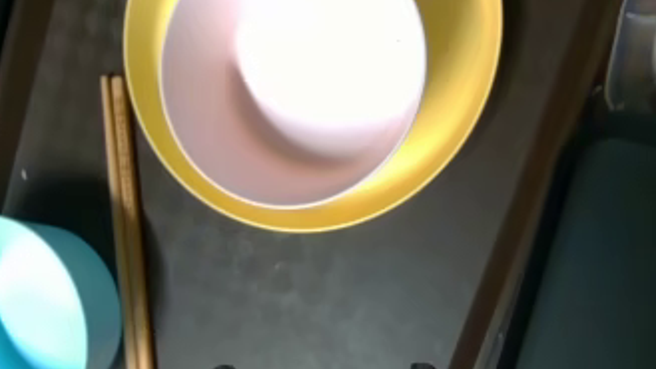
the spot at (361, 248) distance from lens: 31 centimetres
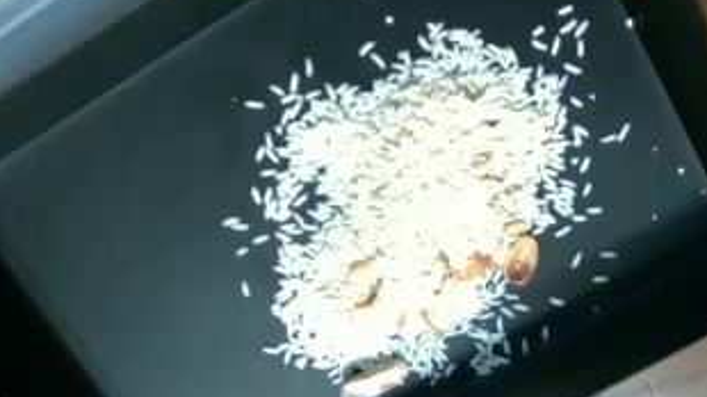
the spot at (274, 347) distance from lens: 29 centimetres
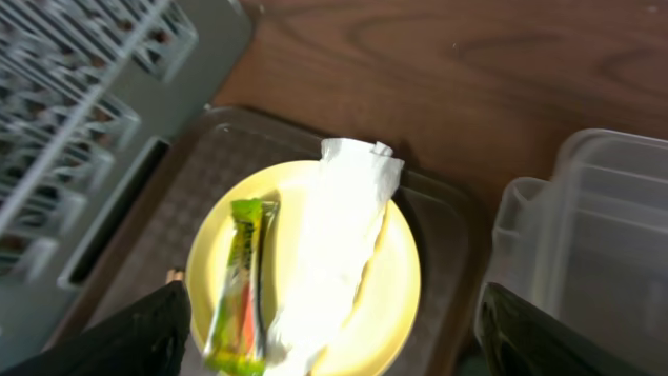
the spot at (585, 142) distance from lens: 19 centimetres
